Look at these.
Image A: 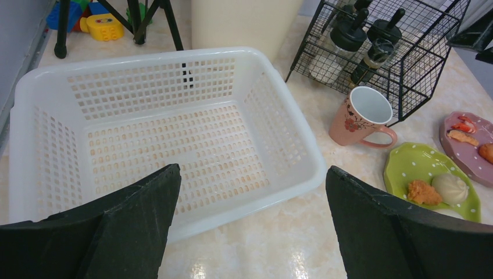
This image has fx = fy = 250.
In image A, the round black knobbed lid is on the right.
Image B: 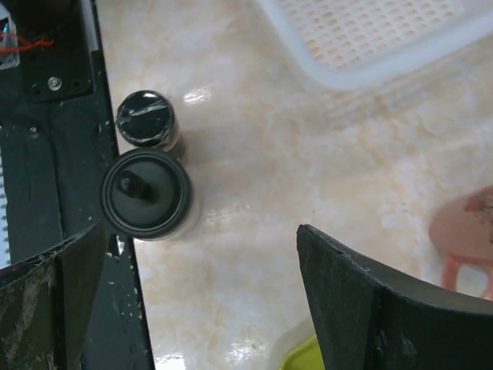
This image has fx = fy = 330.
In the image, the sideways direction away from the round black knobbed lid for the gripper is right.
